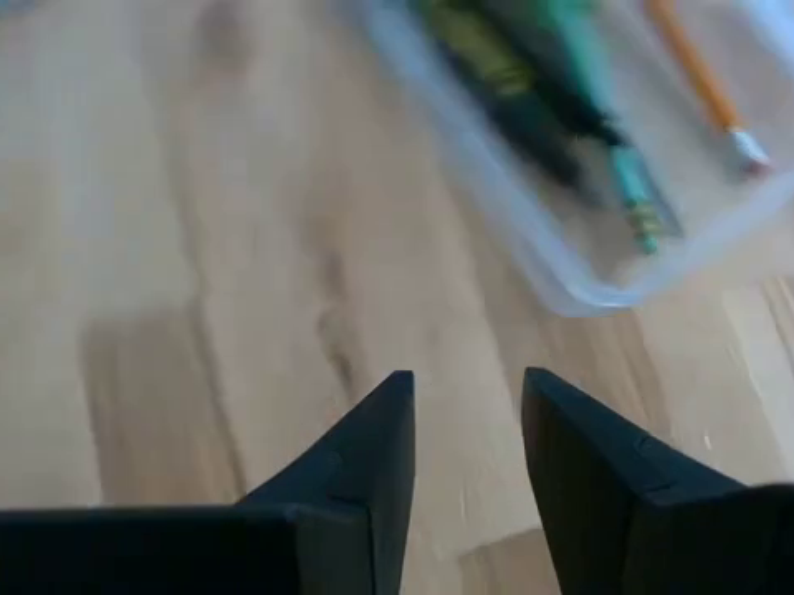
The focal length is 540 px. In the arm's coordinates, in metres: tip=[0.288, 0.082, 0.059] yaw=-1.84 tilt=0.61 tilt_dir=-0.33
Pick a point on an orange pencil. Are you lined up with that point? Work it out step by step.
Orange pencil: pixel (748, 151)
Where the gripper would land if it went straight down: (436, 411)
Gap right in the picture ≈ 0.120 m
Gap up in the picture ≈ 0.098 m
Picture right, in the arm's axes = (cos(yaw), sin(yaw)) = (cos(-1.84), sin(-1.84)) = (-0.266, -0.964)
Picture up, in the arm's axes = (-sin(yaw), cos(yaw)) = (0.964, -0.266)
Move = gap right · picture right + gap up · picture up = 0.120 · (-0.266, -0.964) + 0.098 · (0.964, -0.266) = (0.063, -0.142) m
New position = tip + move = (0.288, 0.082) + (0.063, -0.142) = (0.351, -0.060) m
Distance to move = √(0.063² + (-0.142)²) = 0.155 m
Lined up (within 0.02 m)? 0.155 ≥ 0.02, so no
